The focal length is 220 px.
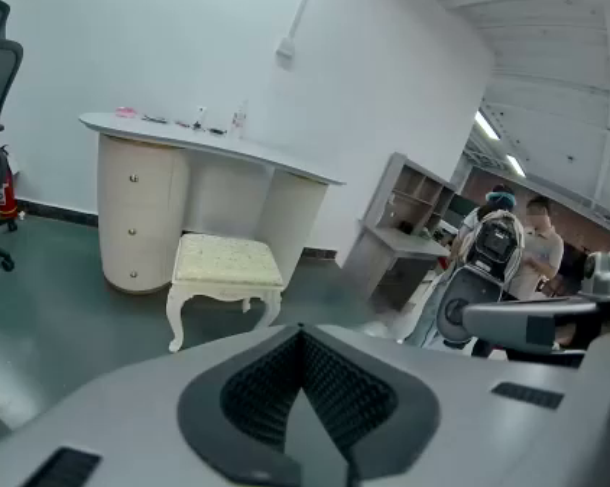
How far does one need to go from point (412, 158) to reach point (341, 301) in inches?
50.58

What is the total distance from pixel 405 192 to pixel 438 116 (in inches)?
29.02

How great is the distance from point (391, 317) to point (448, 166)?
1.568 m

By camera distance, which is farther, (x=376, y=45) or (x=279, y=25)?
(x=376, y=45)

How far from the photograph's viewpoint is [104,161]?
1.804 ft

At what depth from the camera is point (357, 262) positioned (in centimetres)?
180.7

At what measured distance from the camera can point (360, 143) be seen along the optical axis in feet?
4.569

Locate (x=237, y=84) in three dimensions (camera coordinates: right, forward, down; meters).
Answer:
(-0.350, 0.935, -0.829)

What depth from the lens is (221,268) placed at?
64.8cm

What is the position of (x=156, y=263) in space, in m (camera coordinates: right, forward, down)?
(-0.642, 0.839, 0.100)

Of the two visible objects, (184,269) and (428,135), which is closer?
(184,269)

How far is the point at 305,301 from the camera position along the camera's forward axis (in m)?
1.321

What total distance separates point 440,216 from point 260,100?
1.943 m

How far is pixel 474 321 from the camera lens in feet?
0.518

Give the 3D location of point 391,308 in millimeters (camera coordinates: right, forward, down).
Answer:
(842, 2057, 648)

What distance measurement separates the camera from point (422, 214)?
6.173 ft

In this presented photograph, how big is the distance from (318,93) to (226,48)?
577 millimetres

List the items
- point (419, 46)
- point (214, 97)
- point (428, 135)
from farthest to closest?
1. point (428, 135)
2. point (419, 46)
3. point (214, 97)

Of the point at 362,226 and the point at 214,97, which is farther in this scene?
the point at 362,226

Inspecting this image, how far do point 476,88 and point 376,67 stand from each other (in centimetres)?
129.2

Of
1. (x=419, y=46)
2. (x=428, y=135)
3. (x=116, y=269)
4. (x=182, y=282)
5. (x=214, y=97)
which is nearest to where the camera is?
(x=182, y=282)

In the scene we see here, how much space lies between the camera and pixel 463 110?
5.148ft

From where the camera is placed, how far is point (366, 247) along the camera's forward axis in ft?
5.683
